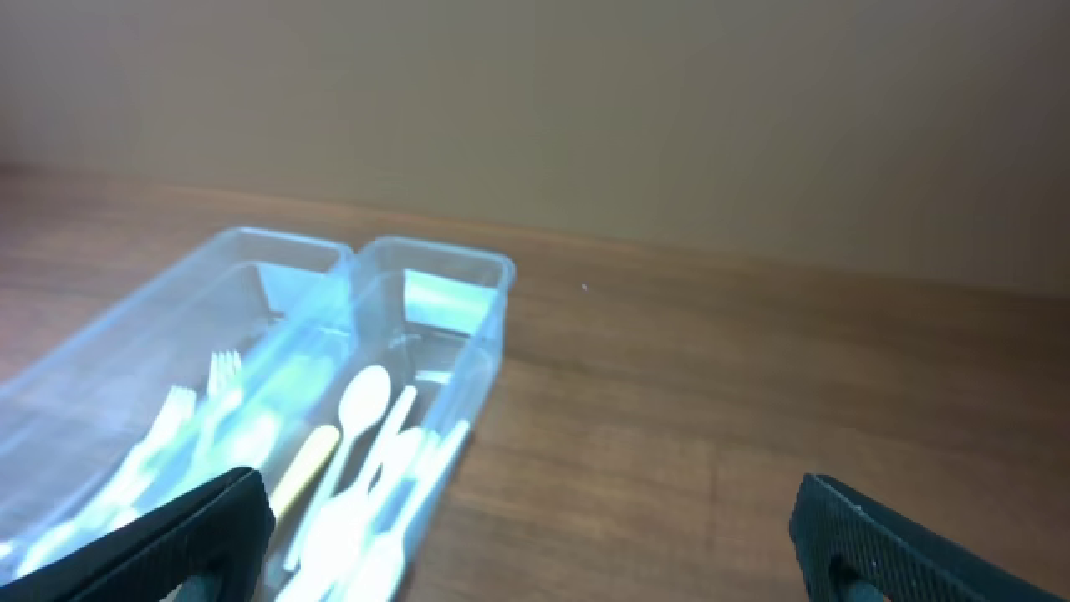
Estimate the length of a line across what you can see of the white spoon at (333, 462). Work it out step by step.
Actual size ≈ 16.7 cm
Opposite edges: (283, 564), (381, 367)
Size in the image = √((381 − 283)² + (564 − 367)²) = 220 px
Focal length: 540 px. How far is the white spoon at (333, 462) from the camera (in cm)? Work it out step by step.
Depth = focal length × actual size / size in the image = 540 × 16.7 / 220 = 41.0 cm
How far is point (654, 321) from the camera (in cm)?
54.0
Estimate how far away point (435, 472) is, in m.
0.392
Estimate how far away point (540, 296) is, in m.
0.563
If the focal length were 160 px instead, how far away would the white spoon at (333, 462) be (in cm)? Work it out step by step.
Depth = focal length × actual size / size in the image = 160 × 16.7 / 220 = 12.1 cm
